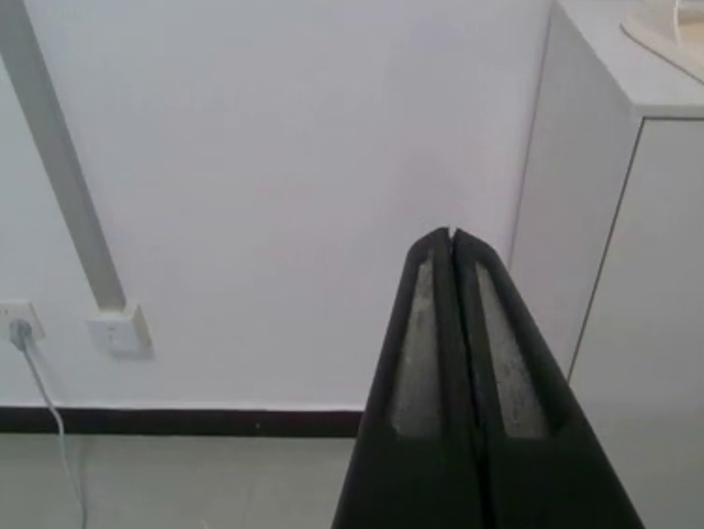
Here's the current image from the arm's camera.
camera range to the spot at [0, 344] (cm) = 81.2
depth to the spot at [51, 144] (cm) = 63.9
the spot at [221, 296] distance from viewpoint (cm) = 75.9
